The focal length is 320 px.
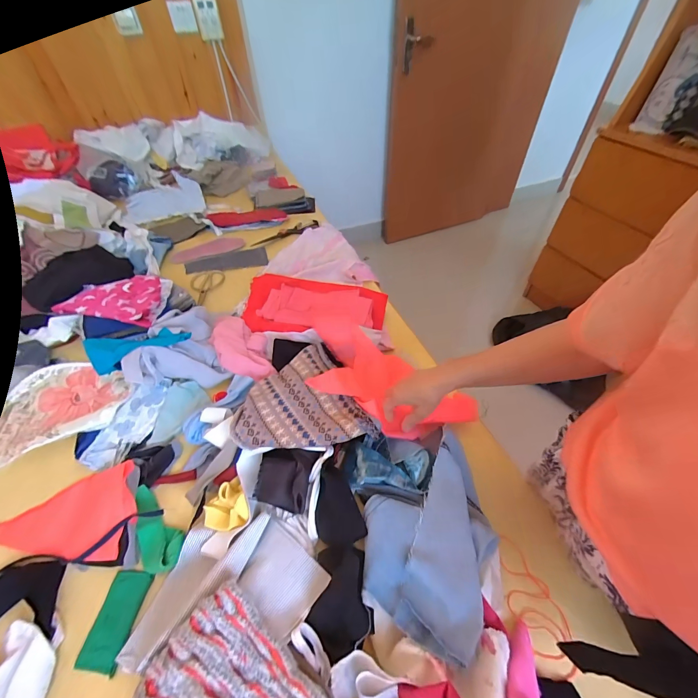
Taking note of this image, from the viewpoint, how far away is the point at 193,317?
0.692 meters

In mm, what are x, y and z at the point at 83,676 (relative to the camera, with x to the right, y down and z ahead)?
(-316, 390, 383)

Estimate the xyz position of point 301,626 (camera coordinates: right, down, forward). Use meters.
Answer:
(-0.055, 0.324, 0.375)

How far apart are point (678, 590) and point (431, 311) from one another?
6.675 feet

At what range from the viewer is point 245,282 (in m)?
0.868

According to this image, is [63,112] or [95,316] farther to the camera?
[63,112]

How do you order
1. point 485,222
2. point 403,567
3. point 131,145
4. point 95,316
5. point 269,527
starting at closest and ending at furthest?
1. point 403,567
2. point 269,527
3. point 95,316
4. point 131,145
5. point 485,222

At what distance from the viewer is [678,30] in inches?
39.74

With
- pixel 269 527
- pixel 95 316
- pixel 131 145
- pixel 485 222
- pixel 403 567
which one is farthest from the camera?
pixel 485 222

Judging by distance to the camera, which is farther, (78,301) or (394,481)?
(78,301)

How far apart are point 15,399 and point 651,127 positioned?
6.925 ft

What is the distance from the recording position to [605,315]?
0.271 meters

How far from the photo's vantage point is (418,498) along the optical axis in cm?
48.7

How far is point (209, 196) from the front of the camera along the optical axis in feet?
3.561

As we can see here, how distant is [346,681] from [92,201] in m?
1.291

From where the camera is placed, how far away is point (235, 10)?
146.3 centimetres

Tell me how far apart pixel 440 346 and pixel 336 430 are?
1887 millimetres

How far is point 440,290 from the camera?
2.119m

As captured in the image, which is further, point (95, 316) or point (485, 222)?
point (485, 222)

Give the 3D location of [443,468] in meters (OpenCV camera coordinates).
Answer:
(0.140, 0.176, 0.476)

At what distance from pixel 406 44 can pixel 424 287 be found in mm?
1374

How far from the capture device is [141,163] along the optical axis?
116.2cm

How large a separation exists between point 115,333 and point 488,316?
2.334 meters
